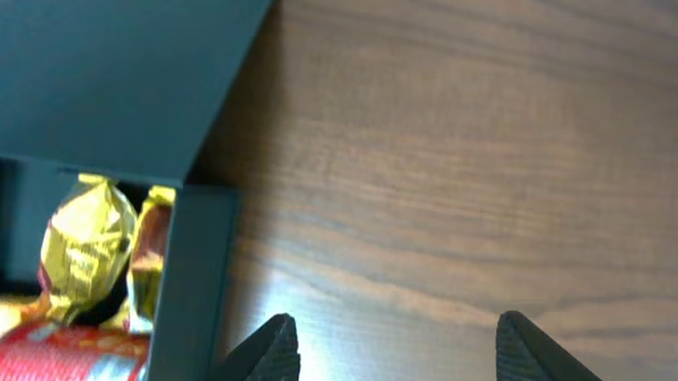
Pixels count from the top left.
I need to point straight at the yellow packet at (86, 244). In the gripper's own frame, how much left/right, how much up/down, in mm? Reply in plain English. In the gripper's frame, pointing the fingers straight at the yellow packet at (86, 244) calls for a shift of 211 millimeters to the left and 87 millimeters down.
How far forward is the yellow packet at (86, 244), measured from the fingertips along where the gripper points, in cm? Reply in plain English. Moving straight along its axis, the tool tip reaches the level of the yellow packet at (86, 244) after 17.8 centimeters.
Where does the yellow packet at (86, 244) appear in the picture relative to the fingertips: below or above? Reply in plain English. The yellow packet at (86, 244) appears above the fingertips in the picture.
